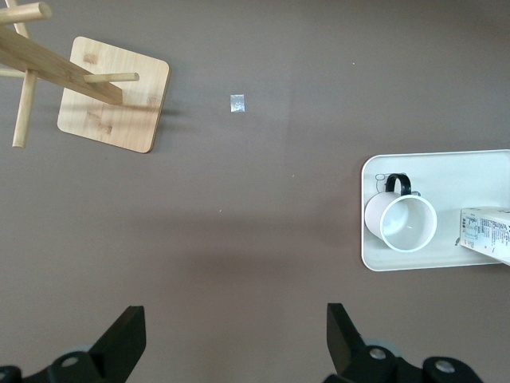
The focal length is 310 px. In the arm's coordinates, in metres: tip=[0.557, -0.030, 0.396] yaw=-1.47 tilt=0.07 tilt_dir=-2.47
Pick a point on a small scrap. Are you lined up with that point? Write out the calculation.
Small scrap: pixel (237, 102)
Where the gripper would land: (244, 197)
Error right in the picture ≈ -0.008 m
Error up in the picture ≈ 0.168 m
Picture right, in the arm's axes = (cos(yaw), sin(yaw)) = (cos(-1.47), sin(-1.47)) = (0.101, -0.995)
Picture up, in the arm's axes = (-sin(yaw), cos(yaw)) = (0.995, 0.101)
Move = error right × picture right + error up × picture up = -0.008 × (0.101, -0.995) + 0.168 × (0.995, 0.101) = (0.166, 0.025) m
Target = tip + move = (0.557, -0.030) + (0.166, 0.025) = (0.723, -0.005) m
Length of the move = √(0.166² + 0.025²) = 0.168 m
Lined up (within 0.02 m)? 0.168 ≥ 0.02, so no
